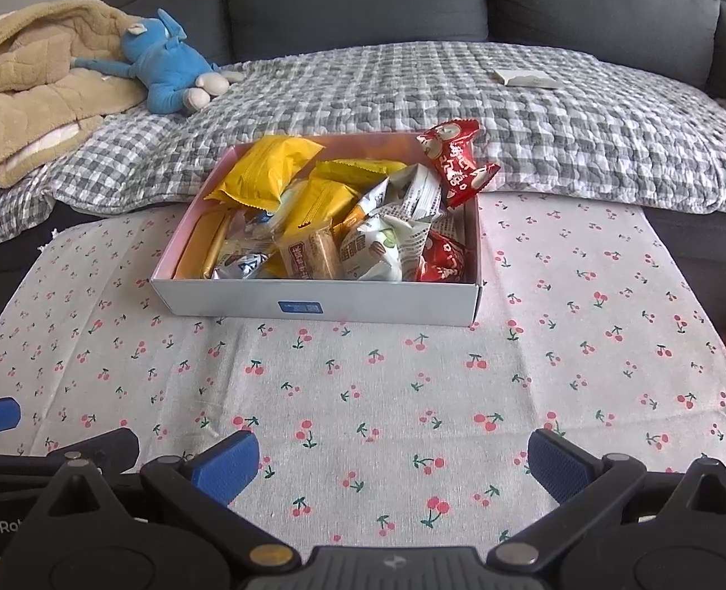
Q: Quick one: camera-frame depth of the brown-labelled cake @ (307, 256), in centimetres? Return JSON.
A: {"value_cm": 29.0}
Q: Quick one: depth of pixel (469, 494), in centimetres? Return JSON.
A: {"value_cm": 20.7}
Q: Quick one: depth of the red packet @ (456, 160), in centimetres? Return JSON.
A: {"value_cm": 30.9}
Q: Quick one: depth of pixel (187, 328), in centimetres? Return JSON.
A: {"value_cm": 33.4}
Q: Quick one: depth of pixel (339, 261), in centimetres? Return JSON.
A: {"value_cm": 30.1}
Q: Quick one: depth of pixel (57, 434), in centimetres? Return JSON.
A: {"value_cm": 26.7}
